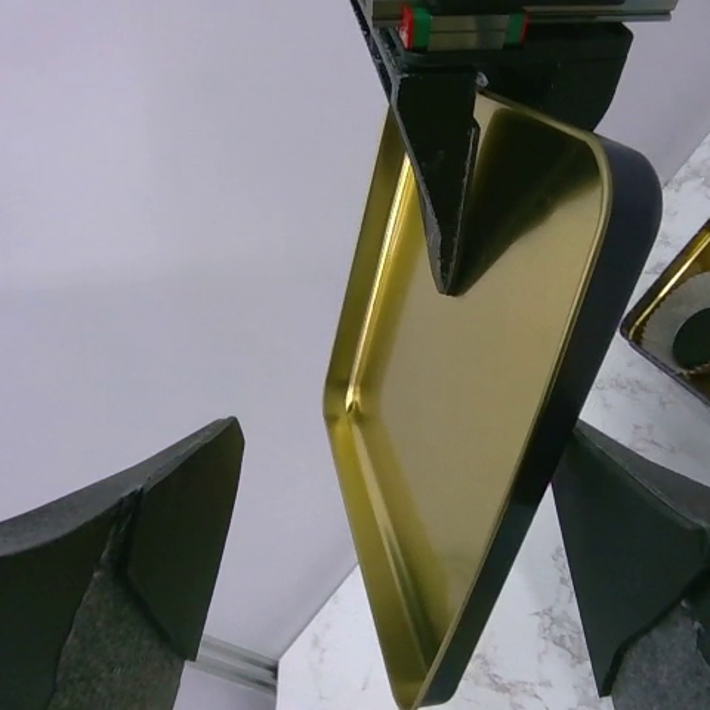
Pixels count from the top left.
Prompt: Swinging the camera left or right: which one points it more away from the white paper cup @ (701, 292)?
Response: Left

Prompt: Which way should the wrist camera pan, right or left, to bring the white paper cup to the middle of the image?
Response: Right

